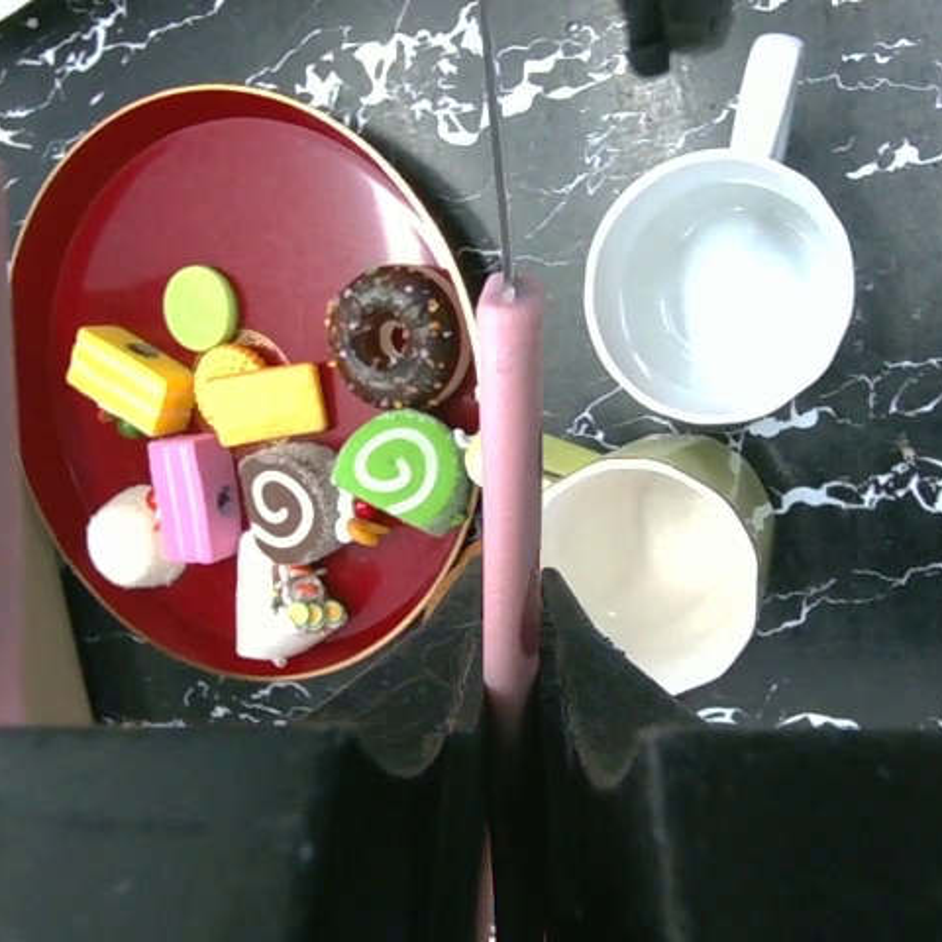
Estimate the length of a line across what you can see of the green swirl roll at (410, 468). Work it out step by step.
Actual size ≈ 4.8 cm
Endpoints: (387, 515), (436, 418)
Apparent size = √((436 − 387)² + (515 − 418)²) = 109 px
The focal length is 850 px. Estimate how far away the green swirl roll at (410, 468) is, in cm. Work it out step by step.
Distance from the camera = focal length × actual size / apparent size = 850 × 4.8 / 109 = 37.4 cm
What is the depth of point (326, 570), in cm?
45.3
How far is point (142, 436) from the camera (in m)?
0.484
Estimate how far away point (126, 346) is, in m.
0.452
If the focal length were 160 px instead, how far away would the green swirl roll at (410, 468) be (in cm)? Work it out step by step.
Distance from the camera = focal length × actual size / apparent size = 160 × 4.8 / 109 = 7.0 cm
